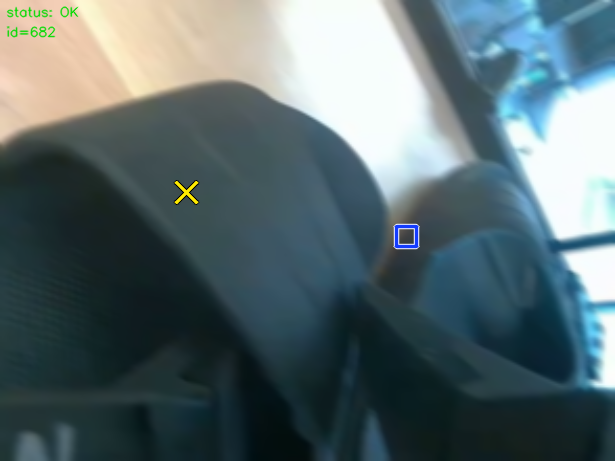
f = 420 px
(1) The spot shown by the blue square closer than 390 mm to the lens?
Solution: yes
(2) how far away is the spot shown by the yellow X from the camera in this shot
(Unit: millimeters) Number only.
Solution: 85
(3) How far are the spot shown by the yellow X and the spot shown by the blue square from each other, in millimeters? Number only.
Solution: 167
